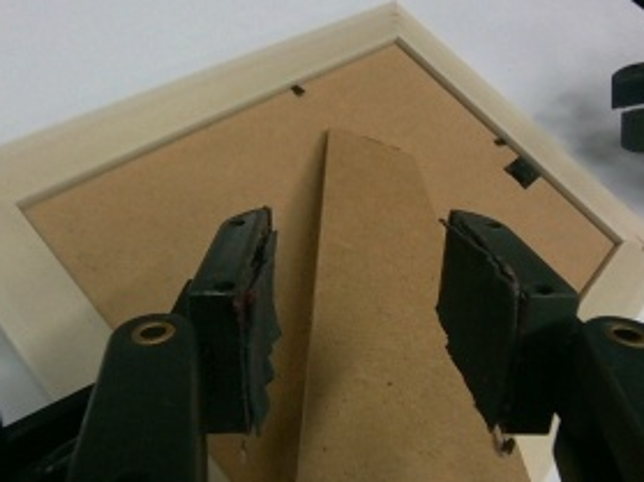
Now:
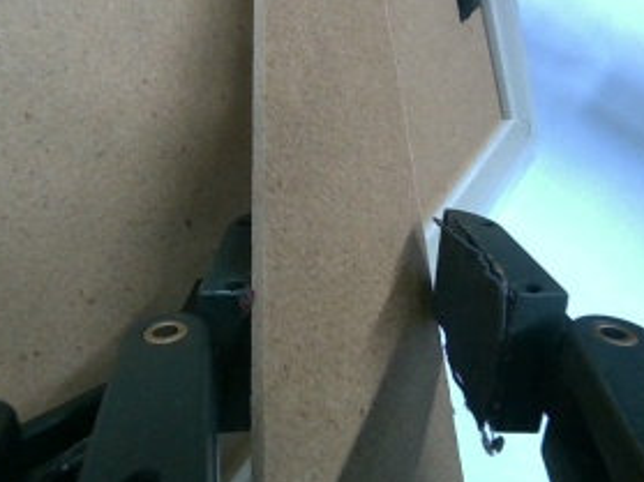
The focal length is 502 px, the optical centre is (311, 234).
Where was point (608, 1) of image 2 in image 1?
out of view
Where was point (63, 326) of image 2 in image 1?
hidden
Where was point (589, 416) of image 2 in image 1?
on the gripper
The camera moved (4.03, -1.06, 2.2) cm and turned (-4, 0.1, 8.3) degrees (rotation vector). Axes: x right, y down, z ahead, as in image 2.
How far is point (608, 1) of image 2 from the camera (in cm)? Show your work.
In image 1: out of view, so can't triangulate
Depth ≈ 34.3 cm
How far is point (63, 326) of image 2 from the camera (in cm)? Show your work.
In image 1: hidden, so can't triangulate
Depth ≈ 9.4 cm
